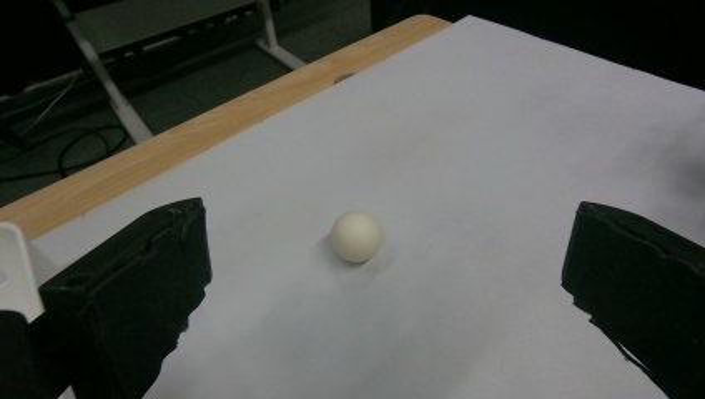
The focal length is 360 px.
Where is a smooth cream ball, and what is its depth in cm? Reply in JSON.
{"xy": [356, 233], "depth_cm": 26.6}
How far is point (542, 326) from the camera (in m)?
0.249
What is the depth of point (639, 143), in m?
0.365
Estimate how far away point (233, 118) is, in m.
0.456
